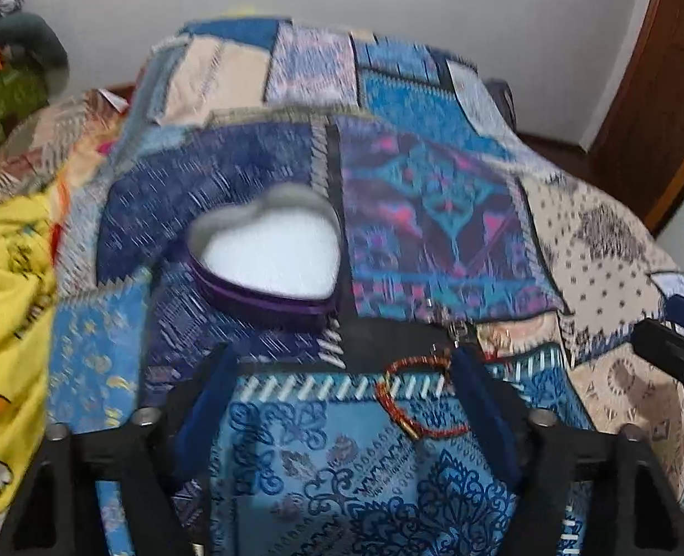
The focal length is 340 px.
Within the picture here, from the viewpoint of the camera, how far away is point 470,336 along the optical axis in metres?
0.223

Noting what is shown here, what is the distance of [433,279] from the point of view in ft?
0.817

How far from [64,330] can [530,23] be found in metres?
1.968

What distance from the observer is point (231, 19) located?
0.565m

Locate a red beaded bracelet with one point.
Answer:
(384, 393)

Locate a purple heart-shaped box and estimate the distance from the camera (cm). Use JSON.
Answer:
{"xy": [268, 257], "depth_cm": 20.6}

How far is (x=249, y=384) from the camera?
0.567ft

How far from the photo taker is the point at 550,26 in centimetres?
113.0

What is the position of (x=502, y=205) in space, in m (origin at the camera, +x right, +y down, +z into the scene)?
(0.158, -0.069, 0.303)

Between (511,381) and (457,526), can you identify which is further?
(511,381)

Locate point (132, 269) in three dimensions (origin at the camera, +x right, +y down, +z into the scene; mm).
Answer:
(-158, -4, 221)

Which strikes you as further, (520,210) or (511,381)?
(520,210)

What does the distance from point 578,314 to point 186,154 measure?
0.380 metres

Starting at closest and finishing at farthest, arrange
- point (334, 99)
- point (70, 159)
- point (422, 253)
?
point (422, 253), point (70, 159), point (334, 99)

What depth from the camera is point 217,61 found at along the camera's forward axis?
1.639ft

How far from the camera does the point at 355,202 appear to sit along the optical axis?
0.908ft

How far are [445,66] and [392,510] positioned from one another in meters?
0.833

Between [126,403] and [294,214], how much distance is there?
0.557 ft

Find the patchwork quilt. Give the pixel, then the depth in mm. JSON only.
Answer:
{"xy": [399, 512], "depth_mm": 140}

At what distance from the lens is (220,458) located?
0.498 feet

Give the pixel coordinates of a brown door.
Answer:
(675, 86)
